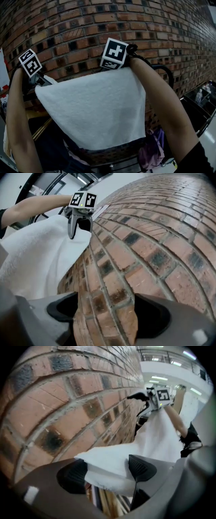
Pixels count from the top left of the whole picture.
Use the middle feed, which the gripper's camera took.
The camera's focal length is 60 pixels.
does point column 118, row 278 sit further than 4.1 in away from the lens yes
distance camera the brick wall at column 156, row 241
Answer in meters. 0.120
